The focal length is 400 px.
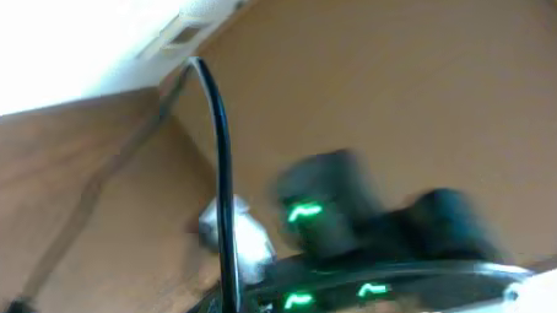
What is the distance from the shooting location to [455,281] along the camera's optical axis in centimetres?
28.0

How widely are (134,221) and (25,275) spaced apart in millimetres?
233

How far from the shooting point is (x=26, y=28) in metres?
0.47

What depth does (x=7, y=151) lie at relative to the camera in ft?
1.87

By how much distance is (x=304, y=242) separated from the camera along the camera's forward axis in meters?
0.30

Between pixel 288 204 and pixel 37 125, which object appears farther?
pixel 37 125

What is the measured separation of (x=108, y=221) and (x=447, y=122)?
712mm

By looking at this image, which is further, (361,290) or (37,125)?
(37,125)

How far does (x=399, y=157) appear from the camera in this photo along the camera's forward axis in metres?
0.92

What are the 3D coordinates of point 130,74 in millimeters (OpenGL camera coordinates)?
(-321, 178, -845)

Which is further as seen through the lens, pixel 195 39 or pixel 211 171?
pixel 211 171

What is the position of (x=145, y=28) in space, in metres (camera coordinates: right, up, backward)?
(-0.237, 0.227, -0.700)

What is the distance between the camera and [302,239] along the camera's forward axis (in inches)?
11.80

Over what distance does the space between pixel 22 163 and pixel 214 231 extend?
0.42 meters

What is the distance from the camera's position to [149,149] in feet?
2.84

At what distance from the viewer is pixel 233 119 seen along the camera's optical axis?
3.259 feet

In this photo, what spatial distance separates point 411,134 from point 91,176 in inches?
26.29

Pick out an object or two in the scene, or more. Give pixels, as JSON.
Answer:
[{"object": "held cord", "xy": [221, 167]}]
